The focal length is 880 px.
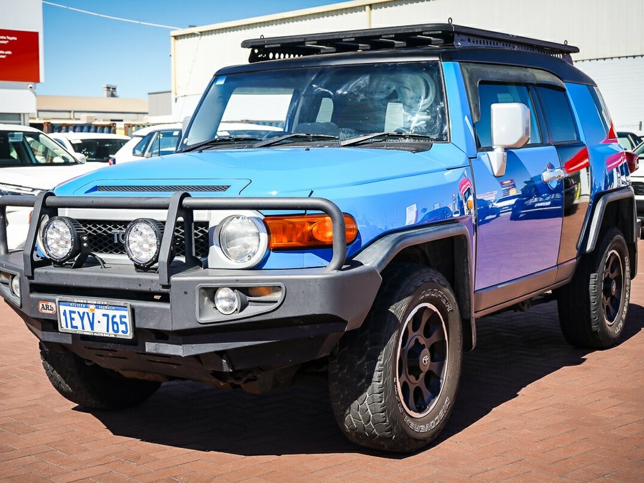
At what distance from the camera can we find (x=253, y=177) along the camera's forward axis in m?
4.02

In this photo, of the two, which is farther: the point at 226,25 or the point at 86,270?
the point at 226,25

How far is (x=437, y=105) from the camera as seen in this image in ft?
16.1

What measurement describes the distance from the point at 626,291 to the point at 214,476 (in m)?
4.16

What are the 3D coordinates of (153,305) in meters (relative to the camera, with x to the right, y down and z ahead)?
(-0.73, 0.28, 3.79)

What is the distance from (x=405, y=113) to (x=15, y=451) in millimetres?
2759

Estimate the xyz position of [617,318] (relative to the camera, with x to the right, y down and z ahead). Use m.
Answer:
(2.26, 0.59, 6.76)

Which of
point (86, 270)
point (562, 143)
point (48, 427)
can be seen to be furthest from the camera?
point (562, 143)

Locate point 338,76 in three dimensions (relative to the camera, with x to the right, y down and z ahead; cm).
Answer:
(10, -98, 522)

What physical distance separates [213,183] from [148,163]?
2.40 feet

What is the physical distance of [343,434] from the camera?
4596 millimetres

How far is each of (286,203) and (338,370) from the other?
2.95ft

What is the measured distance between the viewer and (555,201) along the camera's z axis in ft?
18.8

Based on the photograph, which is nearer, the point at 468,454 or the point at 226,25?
the point at 468,454

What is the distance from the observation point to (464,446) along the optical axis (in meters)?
4.47

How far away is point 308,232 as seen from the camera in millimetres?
3787

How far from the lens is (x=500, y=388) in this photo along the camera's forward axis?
221 inches

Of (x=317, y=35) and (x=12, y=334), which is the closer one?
(x=317, y=35)

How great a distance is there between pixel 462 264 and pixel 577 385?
153 centimetres

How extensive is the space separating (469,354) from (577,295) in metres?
0.90

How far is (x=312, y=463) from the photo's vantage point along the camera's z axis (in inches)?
167

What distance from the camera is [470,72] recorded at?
516 cm

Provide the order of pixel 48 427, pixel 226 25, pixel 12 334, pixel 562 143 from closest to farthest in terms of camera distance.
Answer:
pixel 48 427, pixel 562 143, pixel 12 334, pixel 226 25
